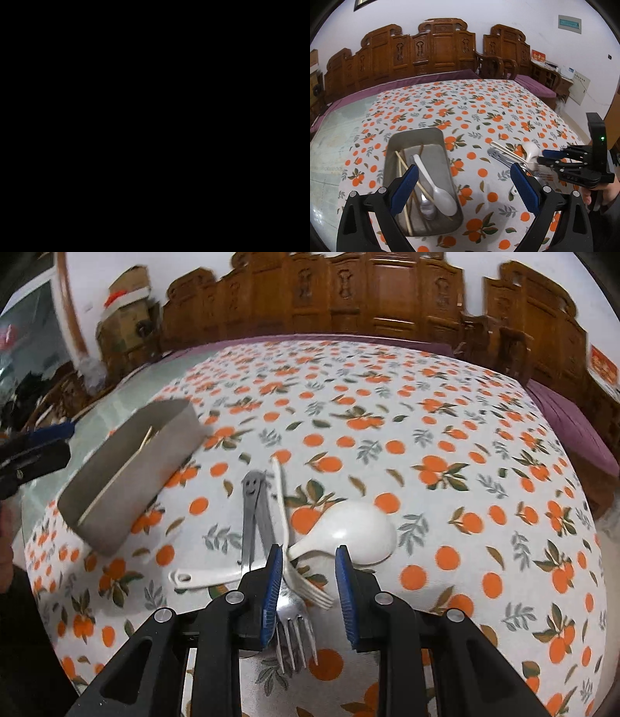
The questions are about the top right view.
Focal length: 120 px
Operator: Compute the depth of the metal spoon at (426, 207) in camera coordinates. Reply in plain English.
Robot: The range from the camera to the metal spoon at (426, 207) is 17.2 centimeters.
Operator: Work out how far the metal tray at (434, 136) is from the spot at (410, 69). Reply in plain English.
Robot: The actual distance between the metal tray at (434, 136) and the spot at (410, 69) is close to 110.5 centimeters.
Operator: Distance from the spot at (474, 227) to the white spoon at (438, 192)? Reply in plain English.
Robot: In the real scene, the white spoon at (438, 192) and the spot at (474, 227) are separated by 9.0 centimeters, point to point.
Operator: Find the distance between the white spoon at (438, 192) and the camera. Reply in plain English.
Robot: The z-distance from the camera to the white spoon at (438, 192) is 18.5 centimeters.
Operator: How far away from the viewer does the spot at (373, 135) sit? Reply in plain English.
Robot: The spot at (373, 135) appears at a camera distance of 29.6 centimeters.
Operator: Compared with the metal tray at (434, 136), is the spot at (474, 227) farther from the camera? Return a boolean.
Robot: False
